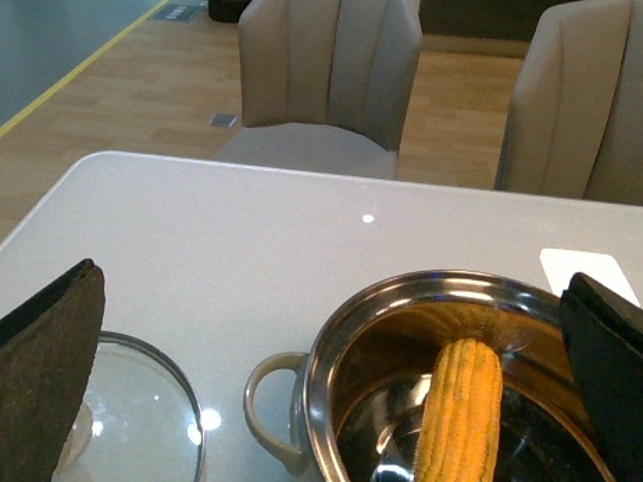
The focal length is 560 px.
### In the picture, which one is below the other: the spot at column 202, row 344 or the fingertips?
the spot at column 202, row 344

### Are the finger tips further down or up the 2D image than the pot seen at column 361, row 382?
up

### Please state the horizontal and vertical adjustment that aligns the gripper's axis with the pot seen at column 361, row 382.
right by 5.2cm, down by 27.0cm

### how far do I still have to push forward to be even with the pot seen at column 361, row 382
around 19.5cm

